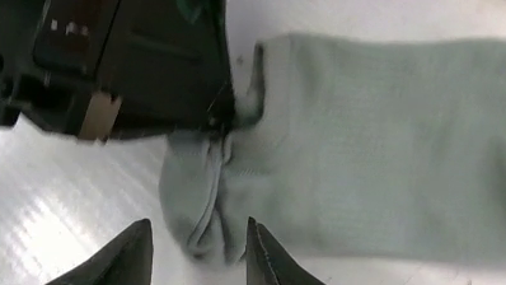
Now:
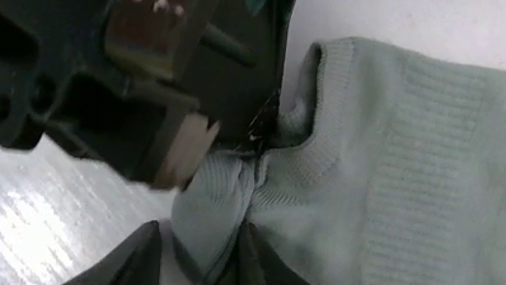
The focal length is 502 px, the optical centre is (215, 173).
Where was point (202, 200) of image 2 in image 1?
[181, 177]
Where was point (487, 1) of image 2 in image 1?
[414, 4]
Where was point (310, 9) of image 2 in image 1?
[263, 20]
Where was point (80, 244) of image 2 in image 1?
[80, 225]
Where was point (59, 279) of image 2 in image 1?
[65, 254]
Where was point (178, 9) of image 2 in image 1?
moved
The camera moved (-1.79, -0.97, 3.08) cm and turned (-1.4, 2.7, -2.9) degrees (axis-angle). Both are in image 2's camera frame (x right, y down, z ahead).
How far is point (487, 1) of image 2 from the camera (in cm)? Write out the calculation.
Same point in image 1: (414, 4)
Lens distortion: small
With the camera's turn undone = (414, 4) rotated by (1.4, -2.7, 2.9) degrees = (397, 3)
Disparity in x = 397 - 487 = -90 px
Pixels from centre = 397 - 215 = 182 px
Depth = (focal length * move right - pixels from centre * move ahead) / disparity = (502 * (-1.79) - 182 * 3.08) / (-90) = (-898.58 - 560.56) / (-90) = -1459.14 / (-90) = 16.2 cm
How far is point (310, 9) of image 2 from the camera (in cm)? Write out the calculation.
Same point in image 1: (263, 20)
Lens distortion: small
With the camera's turn undone = (263, 20) rotated by (1.4, -2.7, 2.9) degrees = (248, 9)
Disparity in x = 248 - 310 = -62 px
Pixels from centre = 248 - 215 = 33 px
Depth = (focal length * move right - pixels from centre * move ahead) / disparity = (502 * (-1.79) - 33 * 3.08) / (-62) = (-898.58 - 101.64) / (-62) = -1000.22 / (-62) = 16.1 cm
